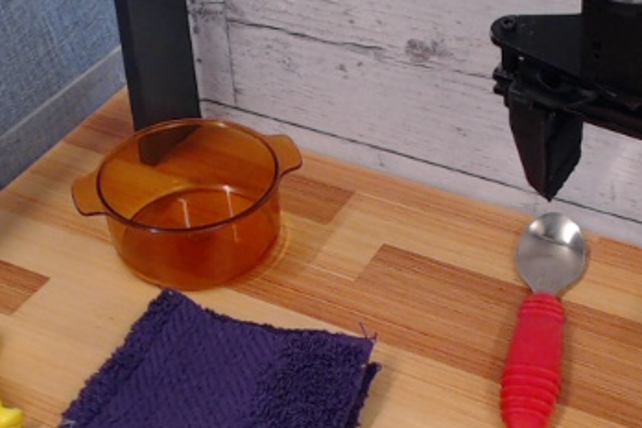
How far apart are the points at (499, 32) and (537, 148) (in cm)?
4.4
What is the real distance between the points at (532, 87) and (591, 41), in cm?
3.9
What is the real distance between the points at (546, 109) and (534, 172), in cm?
3.6
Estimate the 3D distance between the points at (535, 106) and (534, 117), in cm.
0.5
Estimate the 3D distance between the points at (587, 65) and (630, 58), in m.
0.016
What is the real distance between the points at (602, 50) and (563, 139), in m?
0.064
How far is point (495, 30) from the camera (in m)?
0.381
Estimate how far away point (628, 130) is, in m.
0.382
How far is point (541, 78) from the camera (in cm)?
38.3
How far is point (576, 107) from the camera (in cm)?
38.7
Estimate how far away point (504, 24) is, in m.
0.382
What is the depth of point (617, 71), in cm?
35.3
